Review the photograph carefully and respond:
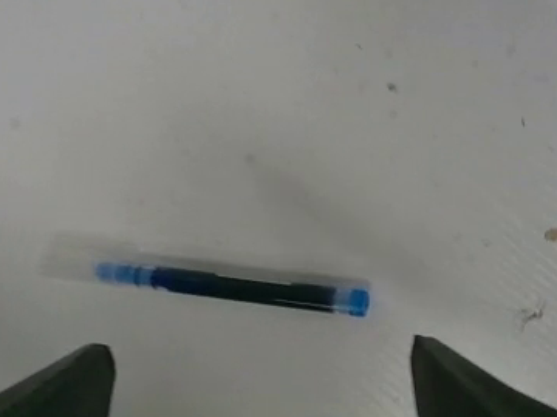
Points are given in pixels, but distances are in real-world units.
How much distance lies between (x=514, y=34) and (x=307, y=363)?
0.422 ft

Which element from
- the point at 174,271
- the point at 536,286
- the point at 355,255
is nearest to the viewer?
the point at 536,286

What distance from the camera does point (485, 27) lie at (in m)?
0.192

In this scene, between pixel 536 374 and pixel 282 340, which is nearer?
pixel 536 374

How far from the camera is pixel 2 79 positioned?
0.865 ft

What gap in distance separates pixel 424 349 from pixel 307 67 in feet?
0.376

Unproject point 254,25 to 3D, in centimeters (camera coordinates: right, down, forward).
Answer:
(-0.8, -6.3, 22.0)

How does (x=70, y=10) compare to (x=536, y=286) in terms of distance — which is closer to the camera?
(x=536, y=286)

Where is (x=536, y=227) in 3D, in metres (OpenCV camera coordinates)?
(0.080, 0.006, 0.189)

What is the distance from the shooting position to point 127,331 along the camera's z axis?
0.815 feet

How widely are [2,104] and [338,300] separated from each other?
0.166 metres

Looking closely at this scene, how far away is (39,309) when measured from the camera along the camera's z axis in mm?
265

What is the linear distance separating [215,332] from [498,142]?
0.402 ft

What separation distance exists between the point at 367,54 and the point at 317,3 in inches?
0.96

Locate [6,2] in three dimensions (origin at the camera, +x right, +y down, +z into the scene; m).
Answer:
(-0.111, -0.084, 0.260)

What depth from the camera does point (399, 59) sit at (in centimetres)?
20.2

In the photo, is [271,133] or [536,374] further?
[271,133]

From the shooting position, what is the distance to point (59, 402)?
111 millimetres

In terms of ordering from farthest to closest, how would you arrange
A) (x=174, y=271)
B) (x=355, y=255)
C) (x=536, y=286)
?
(x=174, y=271) → (x=355, y=255) → (x=536, y=286)

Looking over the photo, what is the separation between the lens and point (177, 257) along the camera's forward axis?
0.238m

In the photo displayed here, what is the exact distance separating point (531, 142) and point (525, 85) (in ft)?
0.057

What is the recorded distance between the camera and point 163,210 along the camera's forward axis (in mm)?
239

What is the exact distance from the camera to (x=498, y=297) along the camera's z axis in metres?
0.195
